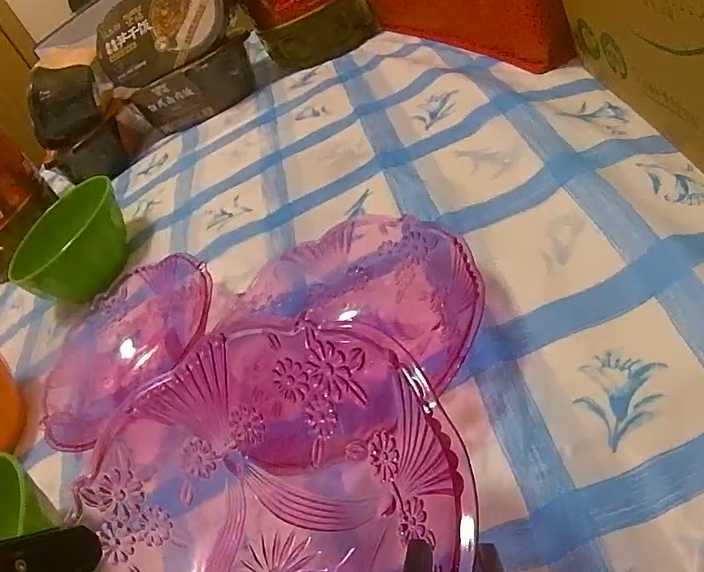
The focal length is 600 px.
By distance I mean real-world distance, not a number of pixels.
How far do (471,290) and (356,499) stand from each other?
15.7 centimetres

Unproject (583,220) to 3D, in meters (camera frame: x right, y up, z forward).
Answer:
(0.146, 0.046, 0.369)

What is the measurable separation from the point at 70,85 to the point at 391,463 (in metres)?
0.76

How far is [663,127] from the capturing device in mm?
395

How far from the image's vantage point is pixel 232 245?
53.8 centimetres

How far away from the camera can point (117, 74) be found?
0.78 m

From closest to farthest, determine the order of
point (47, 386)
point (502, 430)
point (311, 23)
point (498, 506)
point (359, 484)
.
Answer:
point (359, 484)
point (498, 506)
point (502, 430)
point (47, 386)
point (311, 23)

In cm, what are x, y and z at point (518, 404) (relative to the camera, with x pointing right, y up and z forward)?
(8.6, -6.1, 30.3)

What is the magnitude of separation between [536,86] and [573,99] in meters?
0.05

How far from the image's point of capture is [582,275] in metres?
0.34

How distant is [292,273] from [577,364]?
0.689ft

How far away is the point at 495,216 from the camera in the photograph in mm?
413

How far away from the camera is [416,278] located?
38.6 cm

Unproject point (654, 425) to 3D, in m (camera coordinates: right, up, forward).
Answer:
(0.144, -0.063, 0.258)

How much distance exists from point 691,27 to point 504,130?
0.21 meters

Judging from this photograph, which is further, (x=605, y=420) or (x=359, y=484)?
(x=605, y=420)

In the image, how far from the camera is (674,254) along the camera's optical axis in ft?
1.04

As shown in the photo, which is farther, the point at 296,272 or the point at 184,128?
the point at 184,128

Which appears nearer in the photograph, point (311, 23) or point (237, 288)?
point (237, 288)

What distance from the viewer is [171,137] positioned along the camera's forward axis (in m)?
0.83

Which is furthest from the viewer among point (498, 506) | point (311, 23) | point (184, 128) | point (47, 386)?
point (184, 128)

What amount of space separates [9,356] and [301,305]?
1.452 feet

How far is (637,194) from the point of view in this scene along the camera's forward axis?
1.190 ft
